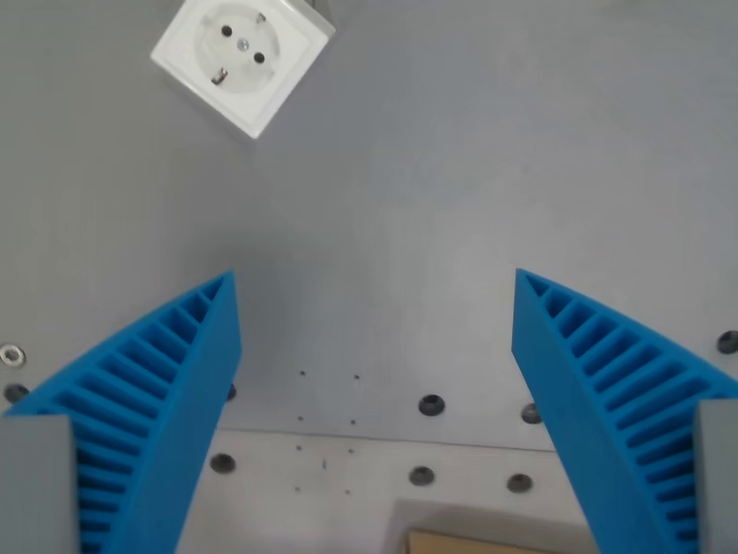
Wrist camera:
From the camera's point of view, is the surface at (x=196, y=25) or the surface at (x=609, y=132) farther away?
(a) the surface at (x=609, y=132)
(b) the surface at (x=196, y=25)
a

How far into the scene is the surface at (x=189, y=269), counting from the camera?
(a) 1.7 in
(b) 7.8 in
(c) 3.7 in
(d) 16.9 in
d

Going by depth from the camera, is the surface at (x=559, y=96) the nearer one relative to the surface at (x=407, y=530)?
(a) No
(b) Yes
b

